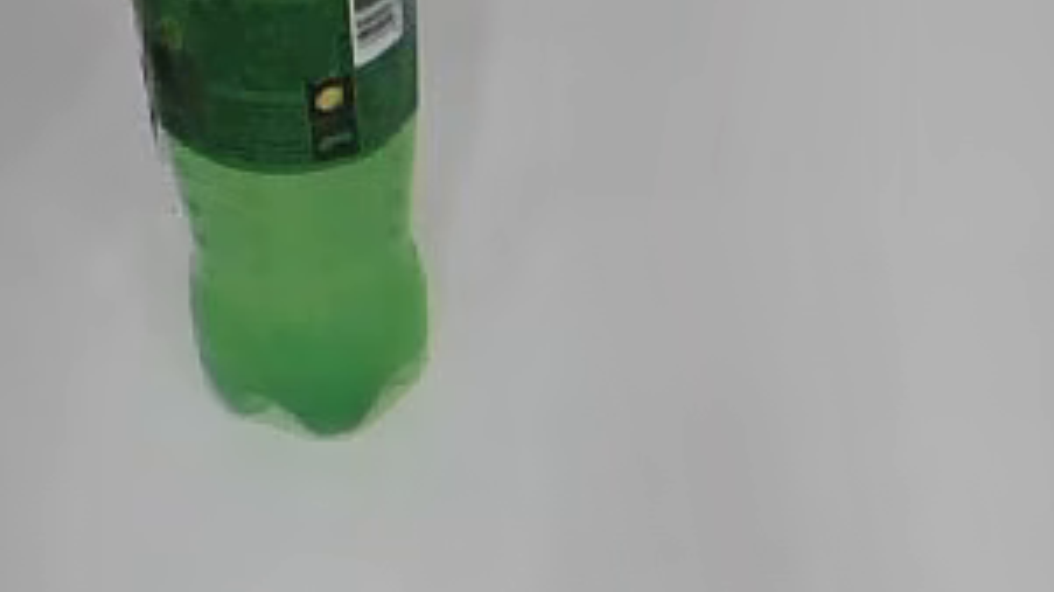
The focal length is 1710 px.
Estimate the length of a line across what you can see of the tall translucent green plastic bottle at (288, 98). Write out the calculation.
Physical size ≈ 5.5 cm
Endpoints: (156, 104), (414, 94)
Apparent size = √((414 − 156)² + (104 − 94)²) = 258 px
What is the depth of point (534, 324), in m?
0.464
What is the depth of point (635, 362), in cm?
45.8
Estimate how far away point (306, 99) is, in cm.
35.5
